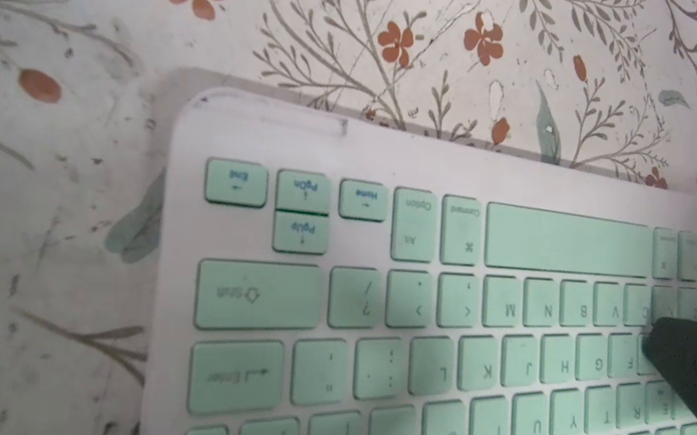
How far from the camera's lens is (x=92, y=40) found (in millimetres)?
92

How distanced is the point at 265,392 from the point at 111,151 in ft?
0.195

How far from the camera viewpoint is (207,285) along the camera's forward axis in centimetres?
9.2

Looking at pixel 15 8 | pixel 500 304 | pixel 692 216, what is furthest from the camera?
pixel 692 216

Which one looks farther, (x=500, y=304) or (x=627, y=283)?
(x=627, y=283)

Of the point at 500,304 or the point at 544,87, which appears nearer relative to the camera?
the point at 500,304

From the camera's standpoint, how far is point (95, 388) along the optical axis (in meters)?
0.090

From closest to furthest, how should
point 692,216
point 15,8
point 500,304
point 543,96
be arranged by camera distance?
1. point 15,8
2. point 500,304
3. point 543,96
4. point 692,216

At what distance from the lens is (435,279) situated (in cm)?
11.7

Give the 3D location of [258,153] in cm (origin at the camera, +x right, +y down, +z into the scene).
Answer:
(-2.1, -1.4, 9.9)

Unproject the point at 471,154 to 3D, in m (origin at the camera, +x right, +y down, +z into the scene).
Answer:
(0.036, -0.017, 0.126)

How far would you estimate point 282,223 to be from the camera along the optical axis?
0.100 metres

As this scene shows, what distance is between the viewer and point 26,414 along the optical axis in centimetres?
8.5

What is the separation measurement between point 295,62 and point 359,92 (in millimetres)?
19

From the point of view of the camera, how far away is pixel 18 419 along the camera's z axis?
84mm

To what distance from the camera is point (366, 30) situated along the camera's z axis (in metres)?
0.121

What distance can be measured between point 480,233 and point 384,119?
0.136ft

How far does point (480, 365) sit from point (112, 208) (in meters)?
0.101

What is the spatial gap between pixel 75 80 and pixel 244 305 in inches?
2.23

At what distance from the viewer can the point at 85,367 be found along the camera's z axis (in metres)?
0.089

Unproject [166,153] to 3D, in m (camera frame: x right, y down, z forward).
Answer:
(-0.041, -0.013, 0.097)

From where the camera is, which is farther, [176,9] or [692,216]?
[692,216]

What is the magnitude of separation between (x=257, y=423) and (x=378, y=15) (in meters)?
0.104
